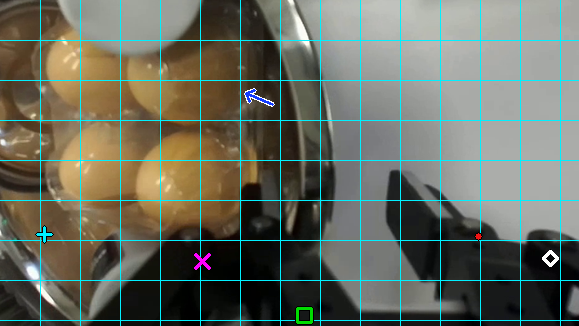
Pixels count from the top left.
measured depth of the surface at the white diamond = 12.1 cm
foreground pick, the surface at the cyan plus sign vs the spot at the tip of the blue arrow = the spot at the tip of the blue arrow
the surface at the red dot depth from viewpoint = 12.7 cm
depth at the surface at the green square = 8.8 cm
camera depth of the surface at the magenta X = 10.7 cm
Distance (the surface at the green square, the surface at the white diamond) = 7.0 cm
